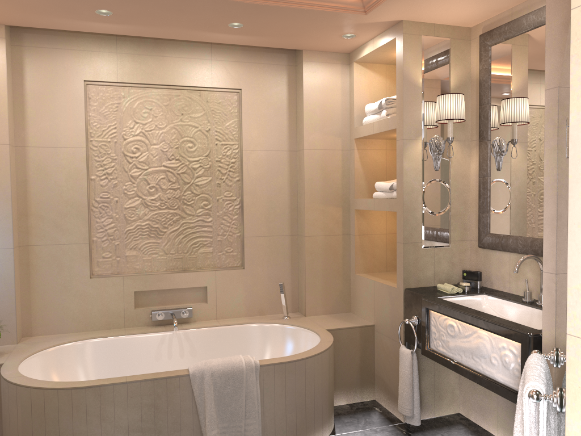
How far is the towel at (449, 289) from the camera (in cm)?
303.0
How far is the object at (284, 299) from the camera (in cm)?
367.6
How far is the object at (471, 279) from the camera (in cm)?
312.8
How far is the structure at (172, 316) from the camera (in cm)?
346.2
